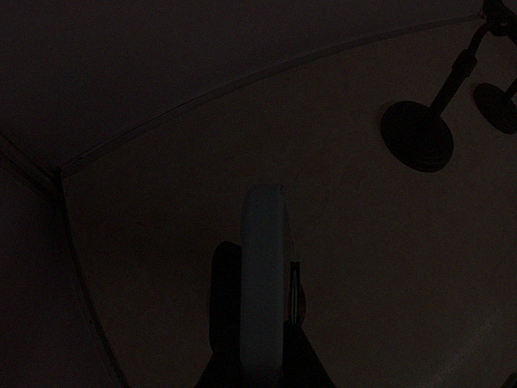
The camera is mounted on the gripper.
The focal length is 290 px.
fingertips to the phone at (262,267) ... 3.6 centimeters
